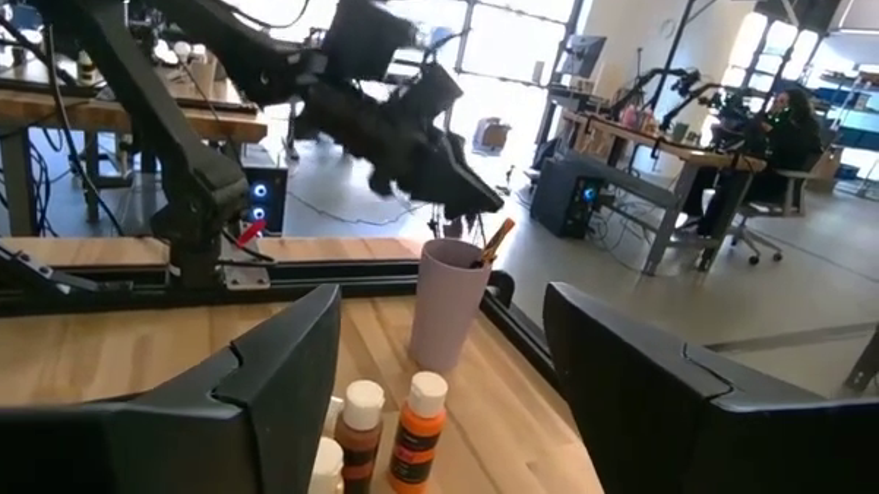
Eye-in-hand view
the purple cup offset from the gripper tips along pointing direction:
0.339 meters
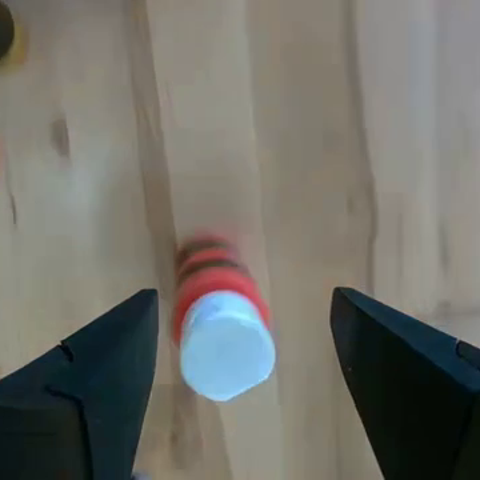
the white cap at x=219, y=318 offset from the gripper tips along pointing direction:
0.006 meters
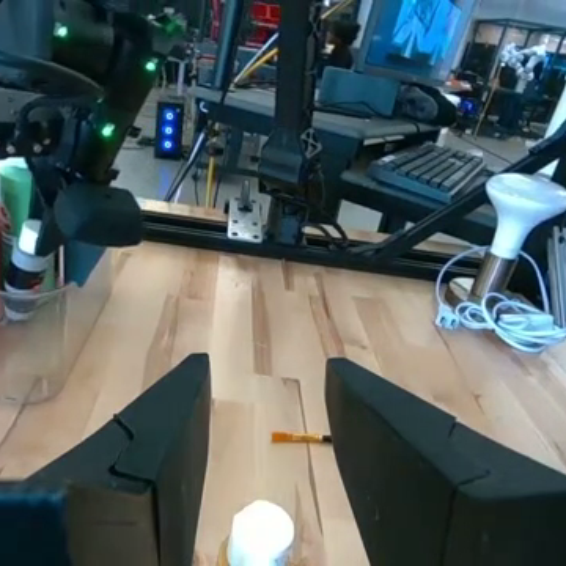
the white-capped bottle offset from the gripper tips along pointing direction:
0.071 meters
